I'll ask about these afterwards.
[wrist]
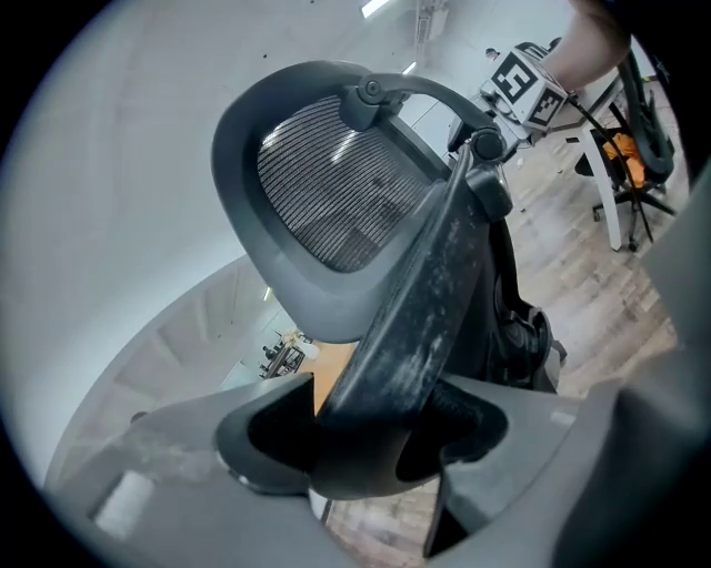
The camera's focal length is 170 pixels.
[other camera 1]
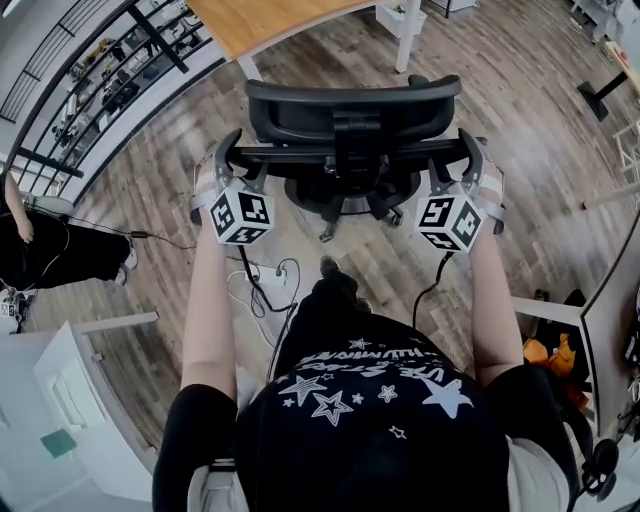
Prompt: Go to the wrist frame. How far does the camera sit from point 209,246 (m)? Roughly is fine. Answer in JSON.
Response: {"value_m": 1.7}

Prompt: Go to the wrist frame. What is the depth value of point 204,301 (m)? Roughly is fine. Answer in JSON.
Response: {"value_m": 3.5}

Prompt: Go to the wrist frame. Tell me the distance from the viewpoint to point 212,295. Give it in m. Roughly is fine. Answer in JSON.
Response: {"value_m": 3.7}

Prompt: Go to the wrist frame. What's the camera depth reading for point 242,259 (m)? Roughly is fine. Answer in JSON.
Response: {"value_m": 2.0}

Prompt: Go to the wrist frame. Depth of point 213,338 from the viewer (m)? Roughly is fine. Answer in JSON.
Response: {"value_m": 4.5}

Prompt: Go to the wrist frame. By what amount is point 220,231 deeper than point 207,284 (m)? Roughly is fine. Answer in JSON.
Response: {"value_m": 0.4}

